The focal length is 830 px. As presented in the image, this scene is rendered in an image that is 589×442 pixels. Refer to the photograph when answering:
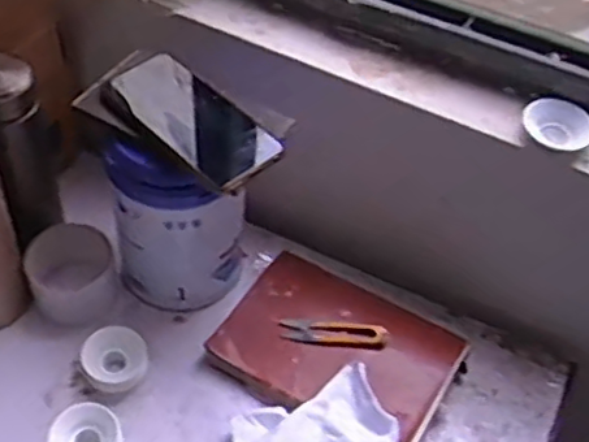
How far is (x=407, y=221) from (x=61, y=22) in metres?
0.392

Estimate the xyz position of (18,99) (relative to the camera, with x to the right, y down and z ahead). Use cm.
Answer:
(-23.4, -10.3, 69.3)

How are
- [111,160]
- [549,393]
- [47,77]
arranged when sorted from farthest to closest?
1. [47,77]
2. [549,393]
3. [111,160]

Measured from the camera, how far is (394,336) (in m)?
0.757

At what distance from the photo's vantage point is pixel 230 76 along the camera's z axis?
2.406 ft

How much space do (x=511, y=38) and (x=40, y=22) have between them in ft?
1.484

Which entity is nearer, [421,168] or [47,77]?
[421,168]

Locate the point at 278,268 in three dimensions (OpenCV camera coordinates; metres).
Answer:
(-0.015, 0.047, 0.813)

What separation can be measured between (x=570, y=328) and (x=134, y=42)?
49.2 centimetres

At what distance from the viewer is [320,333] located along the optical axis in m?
0.760

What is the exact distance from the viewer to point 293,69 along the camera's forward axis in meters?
0.734

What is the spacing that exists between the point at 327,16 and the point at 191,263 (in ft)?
0.832

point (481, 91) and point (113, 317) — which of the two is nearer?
point (481, 91)

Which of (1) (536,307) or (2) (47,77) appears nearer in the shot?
(1) (536,307)

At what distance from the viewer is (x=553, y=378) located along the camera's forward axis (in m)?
0.777

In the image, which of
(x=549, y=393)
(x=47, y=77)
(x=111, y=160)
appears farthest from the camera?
(x=47, y=77)

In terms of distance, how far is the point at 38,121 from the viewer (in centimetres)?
74.2

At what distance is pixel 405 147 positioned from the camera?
2.366 feet

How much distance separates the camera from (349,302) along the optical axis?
79.0 centimetres

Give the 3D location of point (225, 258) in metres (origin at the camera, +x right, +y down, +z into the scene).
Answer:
(-0.064, 0.035, 0.769)

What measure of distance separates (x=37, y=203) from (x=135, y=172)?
174 mm

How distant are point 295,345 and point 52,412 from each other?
228 millimetres

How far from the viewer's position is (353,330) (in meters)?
0.758
